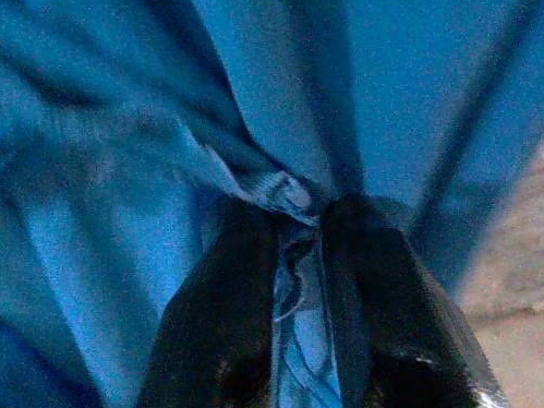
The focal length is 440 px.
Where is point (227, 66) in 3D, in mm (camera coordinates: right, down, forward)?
(-7, -23, 73)

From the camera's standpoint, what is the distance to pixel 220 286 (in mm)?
65

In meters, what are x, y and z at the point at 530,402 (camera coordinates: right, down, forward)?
(0.447, 0.342, 0.775)

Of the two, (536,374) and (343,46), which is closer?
(343,46)

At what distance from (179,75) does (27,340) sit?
0.085 m

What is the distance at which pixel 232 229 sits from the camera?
0.254 ft

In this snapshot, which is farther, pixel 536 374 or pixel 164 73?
pixel 536 374

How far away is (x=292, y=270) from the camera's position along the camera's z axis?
88 millimetres

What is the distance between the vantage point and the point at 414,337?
58 mm

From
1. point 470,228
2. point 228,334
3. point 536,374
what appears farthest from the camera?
point 536,374

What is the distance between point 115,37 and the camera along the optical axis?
7.0cm

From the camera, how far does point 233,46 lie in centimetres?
7.1

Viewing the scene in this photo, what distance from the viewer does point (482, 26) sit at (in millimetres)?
79

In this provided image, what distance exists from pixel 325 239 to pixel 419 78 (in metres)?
0.036

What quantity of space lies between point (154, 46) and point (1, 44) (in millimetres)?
24

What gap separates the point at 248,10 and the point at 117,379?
0.312 feet

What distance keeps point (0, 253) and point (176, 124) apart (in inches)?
2.22

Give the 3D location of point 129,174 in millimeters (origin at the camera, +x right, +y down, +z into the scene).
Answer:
(-28, -6, 84)

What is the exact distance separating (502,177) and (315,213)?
0.142 ft

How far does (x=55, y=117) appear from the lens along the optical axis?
72 millimetres

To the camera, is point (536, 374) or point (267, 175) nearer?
point (267, 175)

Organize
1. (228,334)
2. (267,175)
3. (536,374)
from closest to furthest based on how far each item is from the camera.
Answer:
(228,334), (267,175), (536,374)

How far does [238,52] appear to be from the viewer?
0.072 meters
